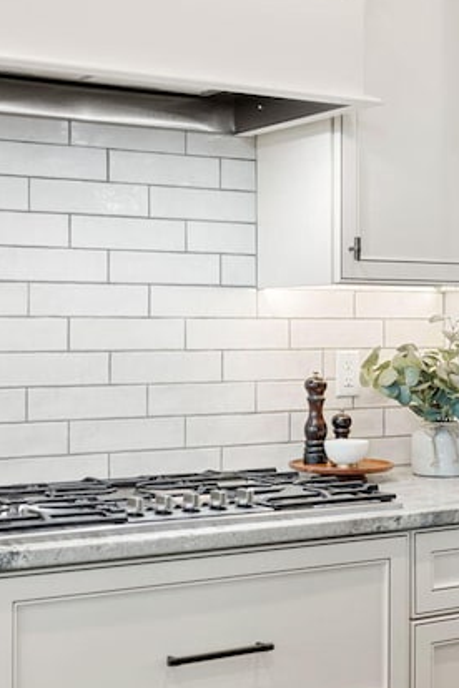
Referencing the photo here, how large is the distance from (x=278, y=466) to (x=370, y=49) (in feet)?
3.62

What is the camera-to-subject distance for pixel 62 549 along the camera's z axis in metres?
2.20

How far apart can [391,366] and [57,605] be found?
1.30 meters

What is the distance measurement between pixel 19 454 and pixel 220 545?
0.69 meters

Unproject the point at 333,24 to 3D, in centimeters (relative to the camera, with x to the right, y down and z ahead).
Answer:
(23, -72, 276)

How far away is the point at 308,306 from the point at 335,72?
0.78m

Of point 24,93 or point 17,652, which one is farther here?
point 24,93

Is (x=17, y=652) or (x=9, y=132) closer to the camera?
(x=17, y=652)

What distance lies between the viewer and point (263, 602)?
8.13ft

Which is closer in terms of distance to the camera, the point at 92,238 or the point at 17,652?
the point at 17,652

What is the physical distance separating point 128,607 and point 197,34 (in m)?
1.18

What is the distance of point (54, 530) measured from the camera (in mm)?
2256

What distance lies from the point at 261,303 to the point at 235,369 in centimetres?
20

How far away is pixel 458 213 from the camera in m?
3.22

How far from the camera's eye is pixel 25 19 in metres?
2.34

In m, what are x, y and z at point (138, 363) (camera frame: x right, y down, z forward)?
(-0.23, 0.05, 3.05)

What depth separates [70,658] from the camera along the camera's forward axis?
224 centimetres

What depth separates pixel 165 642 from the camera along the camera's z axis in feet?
7.71

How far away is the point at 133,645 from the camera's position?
231cm

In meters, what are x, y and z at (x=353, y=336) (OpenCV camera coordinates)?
(0.34, -0.02, 3.44)

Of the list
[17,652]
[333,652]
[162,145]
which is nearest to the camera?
[17,652]

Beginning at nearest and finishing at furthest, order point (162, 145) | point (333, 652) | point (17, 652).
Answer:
1. point (17, 652)
2. point (333, 652)
3. point (162, 145)

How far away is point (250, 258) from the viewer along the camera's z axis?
325 centimetres
